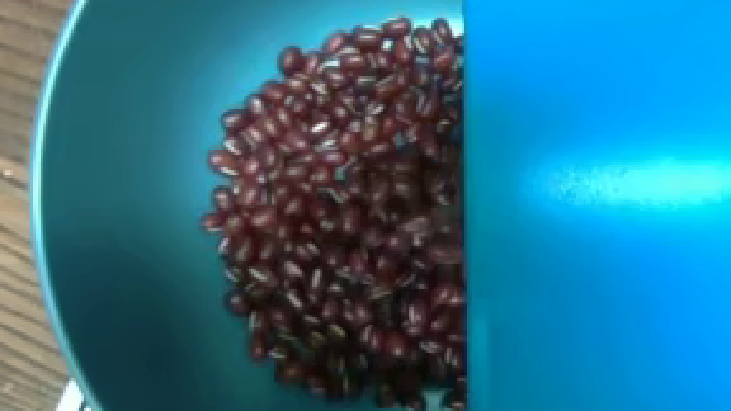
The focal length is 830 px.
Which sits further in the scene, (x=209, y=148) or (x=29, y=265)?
(x=29, y=265)

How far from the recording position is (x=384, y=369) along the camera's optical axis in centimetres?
21.9

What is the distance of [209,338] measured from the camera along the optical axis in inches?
8.29

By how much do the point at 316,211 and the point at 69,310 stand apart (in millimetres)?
70

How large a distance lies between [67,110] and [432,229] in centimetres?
9.0

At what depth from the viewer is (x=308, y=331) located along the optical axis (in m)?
0.218

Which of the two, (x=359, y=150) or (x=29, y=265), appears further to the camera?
(x=29, y=265)

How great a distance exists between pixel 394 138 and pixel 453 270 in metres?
0.038

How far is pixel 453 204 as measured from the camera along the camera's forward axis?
0.717 ft

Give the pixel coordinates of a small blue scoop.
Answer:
(651, 199)

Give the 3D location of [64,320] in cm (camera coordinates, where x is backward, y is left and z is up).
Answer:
(-16.5, 5.5, -2.2)

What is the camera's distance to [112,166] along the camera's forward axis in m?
0.190

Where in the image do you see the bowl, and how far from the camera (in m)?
(125, 173), 0.195 m

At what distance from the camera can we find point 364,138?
22.2 cm

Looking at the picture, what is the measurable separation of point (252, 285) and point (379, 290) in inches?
1.28

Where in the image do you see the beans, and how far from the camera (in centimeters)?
(343, 209), 21.9 centimeters

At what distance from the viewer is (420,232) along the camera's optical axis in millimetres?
218

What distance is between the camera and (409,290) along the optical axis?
217mm

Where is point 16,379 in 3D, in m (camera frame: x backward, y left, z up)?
(-0.266, 0.104, -0.054)

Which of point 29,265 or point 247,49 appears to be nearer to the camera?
point 247,49
